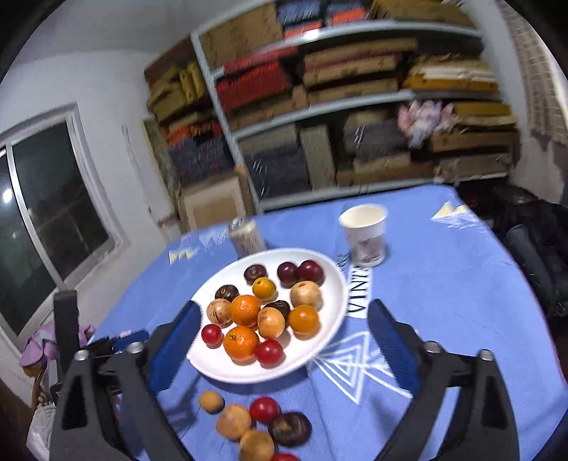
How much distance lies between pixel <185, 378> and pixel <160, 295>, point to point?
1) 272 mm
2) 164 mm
1) 272 mm
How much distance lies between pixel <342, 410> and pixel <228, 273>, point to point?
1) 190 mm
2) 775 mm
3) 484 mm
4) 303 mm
4) 303 mm
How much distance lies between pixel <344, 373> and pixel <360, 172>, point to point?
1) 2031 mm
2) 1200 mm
2) 1200 mm
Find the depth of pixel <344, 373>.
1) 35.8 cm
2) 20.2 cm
2) 20.2 cm
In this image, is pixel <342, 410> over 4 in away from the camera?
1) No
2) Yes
2) Yes
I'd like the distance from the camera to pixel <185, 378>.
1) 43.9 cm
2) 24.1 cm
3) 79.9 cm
2) 24.1 cm
